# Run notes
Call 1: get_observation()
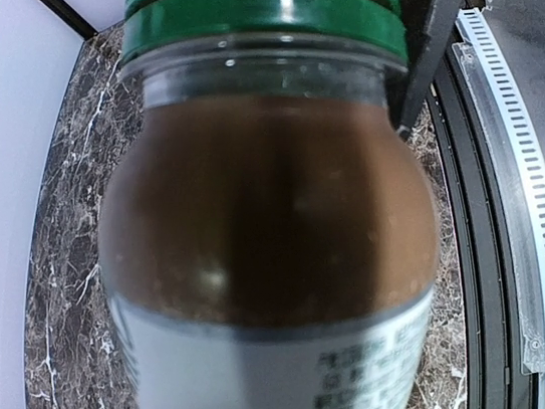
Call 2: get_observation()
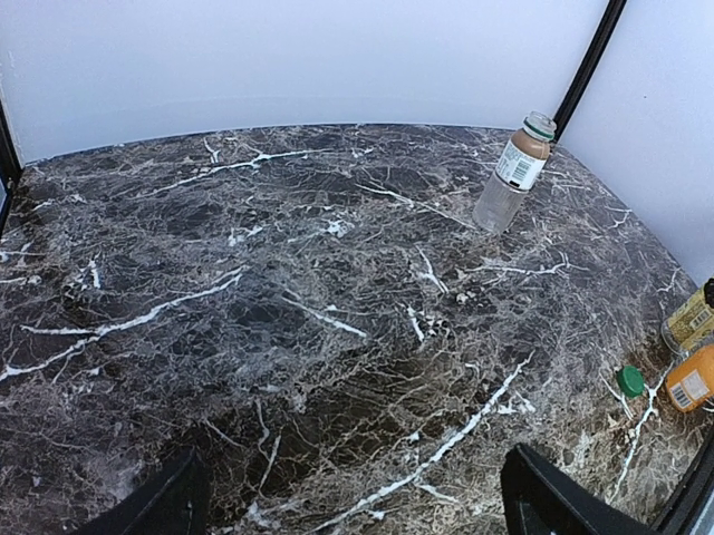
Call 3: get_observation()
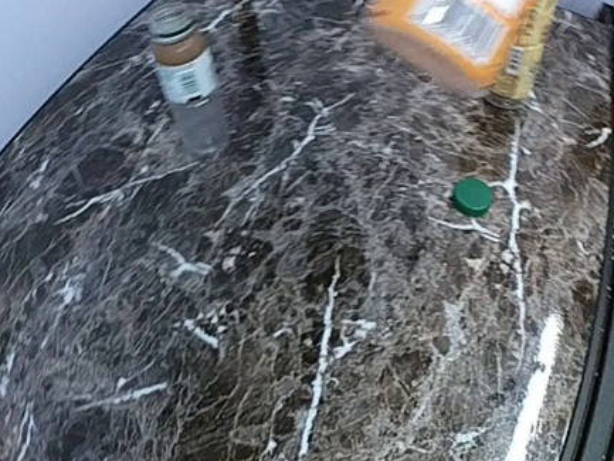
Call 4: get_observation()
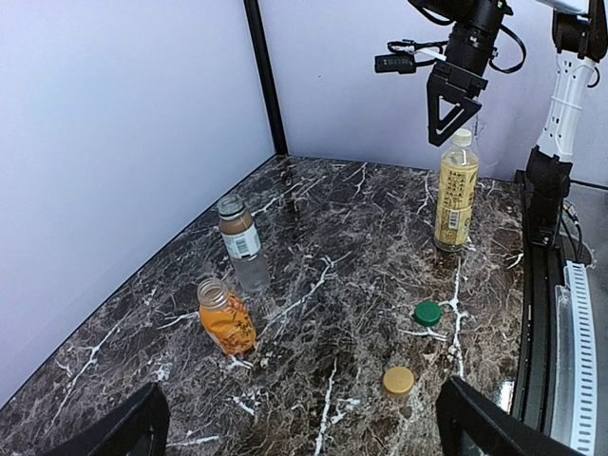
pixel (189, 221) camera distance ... 79.1 centimetres
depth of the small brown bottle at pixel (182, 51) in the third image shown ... 40.1 centimetres
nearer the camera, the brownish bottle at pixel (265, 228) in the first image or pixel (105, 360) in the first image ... the brownish bottle at pixel (265, 228) in the first image
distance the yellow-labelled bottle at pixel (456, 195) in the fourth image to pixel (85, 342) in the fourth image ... 68.8 centimetres
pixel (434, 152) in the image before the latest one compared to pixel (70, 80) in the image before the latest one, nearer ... pixel (434, 152) in the image before the latest one
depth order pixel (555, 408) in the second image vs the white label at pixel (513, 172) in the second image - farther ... the white label at pixel (513, 172) in the second image
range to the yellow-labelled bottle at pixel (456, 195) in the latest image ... 46.3 centimetres
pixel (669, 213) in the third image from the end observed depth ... 65.3 centimetres
